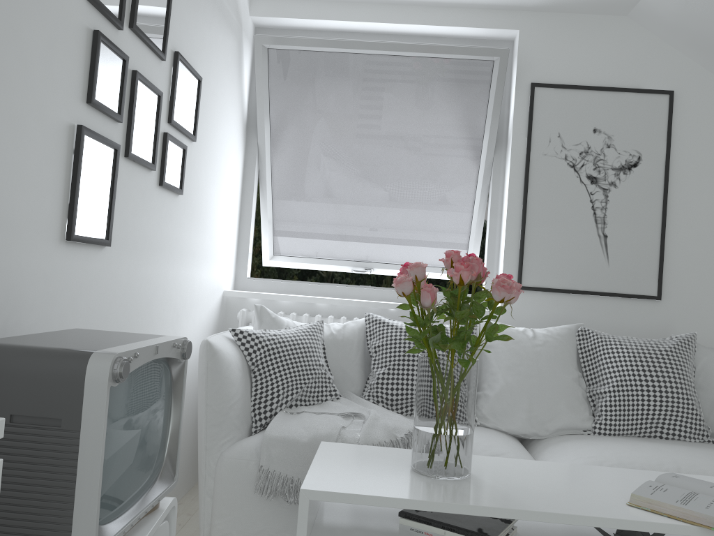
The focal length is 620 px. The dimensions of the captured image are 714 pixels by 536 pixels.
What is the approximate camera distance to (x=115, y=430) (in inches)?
44.0

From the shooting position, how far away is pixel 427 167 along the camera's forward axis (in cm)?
344

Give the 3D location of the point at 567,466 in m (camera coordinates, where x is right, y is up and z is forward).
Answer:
(0.62, -0.58, 1.82)

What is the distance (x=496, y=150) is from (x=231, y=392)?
77.1 inches

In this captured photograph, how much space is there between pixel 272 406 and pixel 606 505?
4.27ft

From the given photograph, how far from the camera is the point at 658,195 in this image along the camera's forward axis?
3.15 metres

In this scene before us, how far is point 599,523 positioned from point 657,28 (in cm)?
267

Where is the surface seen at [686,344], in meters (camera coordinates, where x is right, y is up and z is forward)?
(1.44, -0.33, 2.71)

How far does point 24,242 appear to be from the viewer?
4.71ft

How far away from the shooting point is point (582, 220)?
3.16 m

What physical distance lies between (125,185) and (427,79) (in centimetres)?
182

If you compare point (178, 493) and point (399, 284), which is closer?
point (399, 284)

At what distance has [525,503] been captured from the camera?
146cm

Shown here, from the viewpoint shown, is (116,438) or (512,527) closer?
(116,438)

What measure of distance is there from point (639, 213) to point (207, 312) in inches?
87.2

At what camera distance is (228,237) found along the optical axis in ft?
10.5

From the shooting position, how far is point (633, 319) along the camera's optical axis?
3.14m

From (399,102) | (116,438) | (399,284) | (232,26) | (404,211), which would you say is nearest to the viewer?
(116,438)

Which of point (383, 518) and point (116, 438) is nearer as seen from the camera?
point (116, 438)

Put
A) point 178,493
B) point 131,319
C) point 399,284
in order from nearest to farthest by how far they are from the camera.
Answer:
point 399,284, point 131,319, point 178,493

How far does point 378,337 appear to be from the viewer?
9.19 ft

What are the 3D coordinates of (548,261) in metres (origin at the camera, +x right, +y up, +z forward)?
(0.98, 0.03, 3.17)

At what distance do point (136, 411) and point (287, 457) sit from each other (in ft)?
3.31
